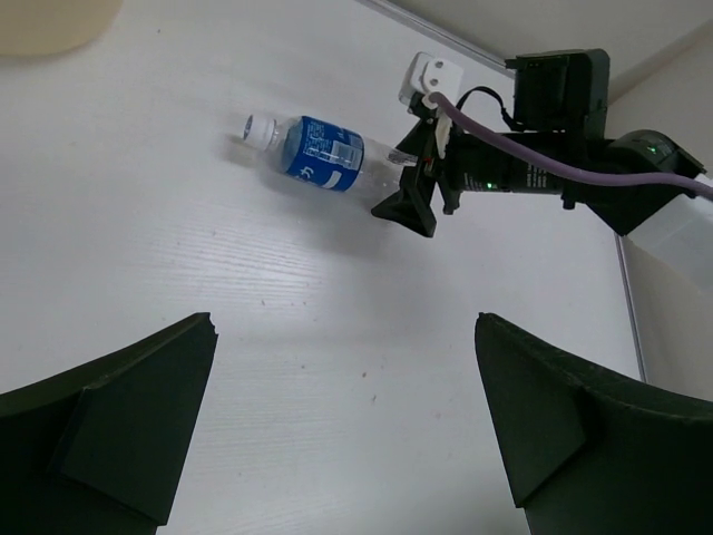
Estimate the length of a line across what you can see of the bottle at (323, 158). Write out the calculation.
Actual size ≈ 6.0 cm
Endpoints: (315, 184), (335, 126)
Apparent size = √((335 − 315)² + (184 − 126)²) = 61 px
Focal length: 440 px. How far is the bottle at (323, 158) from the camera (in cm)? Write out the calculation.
Distance from the camera = focal length × actual size / apparent size = 440 × 6.0 / 61 = 43.3 cm
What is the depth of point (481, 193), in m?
0.62
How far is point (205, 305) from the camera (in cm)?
38.5
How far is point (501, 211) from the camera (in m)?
0.64
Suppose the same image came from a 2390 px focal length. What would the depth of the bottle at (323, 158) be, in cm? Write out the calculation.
Distance from the camera = focal length × actual size / apparent size = 2390 × 6.0 / 61 = 235.1 cm
